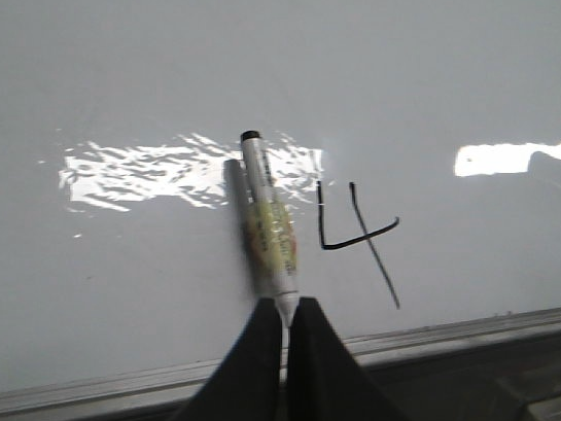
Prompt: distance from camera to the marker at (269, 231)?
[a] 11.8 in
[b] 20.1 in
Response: a

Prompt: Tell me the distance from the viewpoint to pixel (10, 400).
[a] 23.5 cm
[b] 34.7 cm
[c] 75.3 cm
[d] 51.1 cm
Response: a

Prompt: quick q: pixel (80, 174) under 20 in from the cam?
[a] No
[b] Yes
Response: b

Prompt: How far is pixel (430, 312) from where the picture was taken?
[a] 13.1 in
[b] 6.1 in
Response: a

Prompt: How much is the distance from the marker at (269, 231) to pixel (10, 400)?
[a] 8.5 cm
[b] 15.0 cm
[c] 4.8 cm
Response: b

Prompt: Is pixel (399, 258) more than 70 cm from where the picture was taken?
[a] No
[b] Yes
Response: a

